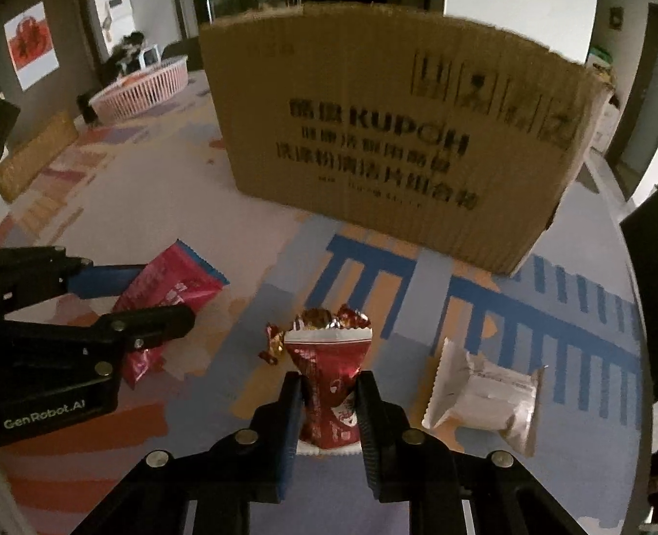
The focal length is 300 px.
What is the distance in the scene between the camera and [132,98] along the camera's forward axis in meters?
0.453

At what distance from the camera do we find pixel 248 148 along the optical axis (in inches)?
8.09

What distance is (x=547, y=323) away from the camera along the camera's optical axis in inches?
6.54

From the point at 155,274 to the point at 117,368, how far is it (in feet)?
0.250

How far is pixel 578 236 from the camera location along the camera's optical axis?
21.9cm

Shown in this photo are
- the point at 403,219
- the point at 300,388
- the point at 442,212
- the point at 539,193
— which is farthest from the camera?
the point at 403,219

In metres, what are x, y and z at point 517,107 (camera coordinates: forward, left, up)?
(0.103, -0.085, 0.076)

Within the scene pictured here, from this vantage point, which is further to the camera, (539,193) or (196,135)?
(196,135)

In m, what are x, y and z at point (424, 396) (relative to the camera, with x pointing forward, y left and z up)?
(0.145, -0.052, -0.068)

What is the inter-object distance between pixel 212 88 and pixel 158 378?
195 mm

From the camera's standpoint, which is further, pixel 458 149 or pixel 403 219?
pixel 403 219

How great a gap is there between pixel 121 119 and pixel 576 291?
31.33 inches

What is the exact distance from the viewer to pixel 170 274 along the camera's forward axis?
0.151 meters

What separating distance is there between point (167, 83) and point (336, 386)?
69.0 cm

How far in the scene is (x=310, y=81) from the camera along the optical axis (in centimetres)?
14.4

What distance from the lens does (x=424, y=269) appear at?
0.197 metres

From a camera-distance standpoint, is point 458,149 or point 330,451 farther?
point 458,149

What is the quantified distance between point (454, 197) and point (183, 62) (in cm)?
67.9

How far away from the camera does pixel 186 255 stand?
0.535 feet

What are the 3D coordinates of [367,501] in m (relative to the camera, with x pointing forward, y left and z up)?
(0.112, -0.019, -0.112)

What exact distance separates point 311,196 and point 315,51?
11.1 centimetres

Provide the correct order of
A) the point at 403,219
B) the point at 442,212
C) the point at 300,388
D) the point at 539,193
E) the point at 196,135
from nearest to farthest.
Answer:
the point at 300,388 < the point at 539,193 < the point at 442,212 < the point at 403,219 < the point at 196,135

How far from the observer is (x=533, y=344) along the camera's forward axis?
0.519ft
